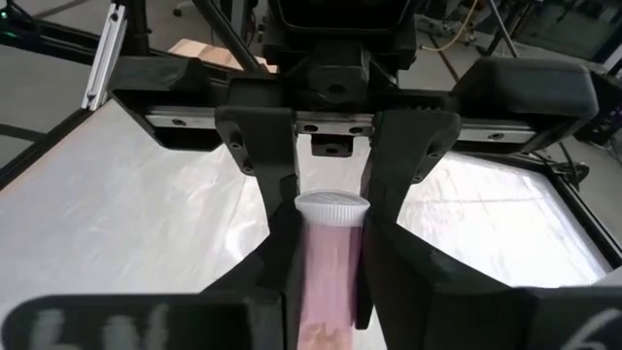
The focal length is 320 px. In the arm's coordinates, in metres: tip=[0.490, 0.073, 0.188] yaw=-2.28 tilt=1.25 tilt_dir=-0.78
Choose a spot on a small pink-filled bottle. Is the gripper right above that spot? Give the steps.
Small pink-filled bottle: pixel (333, 209)
Spot straight below the gripper: (339, 227)
Gap right in the image ≈ -0.006 m
Gap up in the image ≈ -0.007 m, after correcting for the viewing angle (in raw pixels, the point is above the landing spot)
Image right, in the arm's axes = (cos(yaw), sin(yaw)) = (cos(-2.28), sin(-2.28)) = (-0.651, -0.759)
Image up, in the arm's axes = (-sin(yaw), cos(yaw)) = (0.759, -0.651)
Move = gap right * image right + gap up * image up = -0.006 * (-0.651, -0.759) + (-0.007) * (0.759, -0.651) = (-0.001, 0.009) m
New position = tip + move = (0.490, 0.073) + (-0.001, 0.009) = (0.489, 0.082) m
Length of the move = sqrt((-0.001)^2 + 0.009^2) = 0.009 m
Lined up (within 0.02 m)? 0.009 < 0.02, so yes
